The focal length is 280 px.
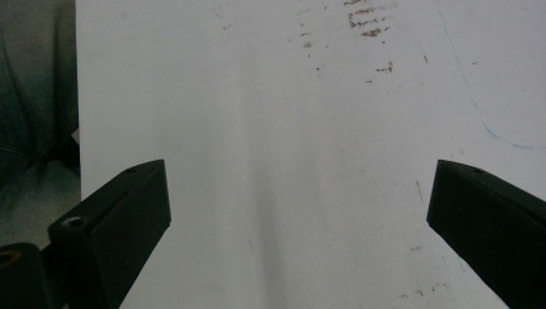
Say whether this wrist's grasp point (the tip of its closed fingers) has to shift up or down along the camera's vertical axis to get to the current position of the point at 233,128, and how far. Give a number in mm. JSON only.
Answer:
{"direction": "up", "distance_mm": 26}

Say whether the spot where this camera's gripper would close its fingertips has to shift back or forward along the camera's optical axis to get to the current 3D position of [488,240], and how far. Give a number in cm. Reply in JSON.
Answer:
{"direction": "back", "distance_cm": 3.8}

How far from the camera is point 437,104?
0.707 ft

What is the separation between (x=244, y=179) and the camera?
0.202 meters

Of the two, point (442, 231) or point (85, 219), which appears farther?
point (442, 231)

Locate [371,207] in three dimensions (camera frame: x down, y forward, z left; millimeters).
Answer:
(38, 198, -70)

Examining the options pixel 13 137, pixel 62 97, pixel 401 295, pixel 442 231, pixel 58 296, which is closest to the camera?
pixel 58 296

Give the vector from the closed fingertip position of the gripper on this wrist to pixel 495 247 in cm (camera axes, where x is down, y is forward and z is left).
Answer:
(1.8, -4.0, -5.0)

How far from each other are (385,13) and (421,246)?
0.613ft

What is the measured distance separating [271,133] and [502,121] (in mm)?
178

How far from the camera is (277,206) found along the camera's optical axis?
0.198 m

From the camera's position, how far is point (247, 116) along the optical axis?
0.213 meters

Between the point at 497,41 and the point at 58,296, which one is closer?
the point at 58,296

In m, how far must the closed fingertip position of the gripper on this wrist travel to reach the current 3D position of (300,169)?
0.092

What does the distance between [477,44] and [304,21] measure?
0.142 meters

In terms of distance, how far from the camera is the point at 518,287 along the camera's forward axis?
0.068 m

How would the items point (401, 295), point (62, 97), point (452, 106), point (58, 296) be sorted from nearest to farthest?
point (58, 296)
point (401, 295)
point (452, 106)
point (62, 97)

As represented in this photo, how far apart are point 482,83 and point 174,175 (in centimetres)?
24.8

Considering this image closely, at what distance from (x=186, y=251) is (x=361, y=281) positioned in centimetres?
12.0

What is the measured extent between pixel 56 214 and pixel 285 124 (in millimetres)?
269

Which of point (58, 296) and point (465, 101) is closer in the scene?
point (58, 296)

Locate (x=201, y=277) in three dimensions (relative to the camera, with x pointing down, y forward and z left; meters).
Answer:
(0.083, 0.187, 0.048)

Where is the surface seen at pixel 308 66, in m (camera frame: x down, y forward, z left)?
(-0.070, 0.222, -0.029)

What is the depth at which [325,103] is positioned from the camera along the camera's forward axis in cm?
21.5

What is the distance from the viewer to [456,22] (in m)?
0.232

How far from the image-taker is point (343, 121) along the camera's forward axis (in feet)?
0.696

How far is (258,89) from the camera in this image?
0.218 meters
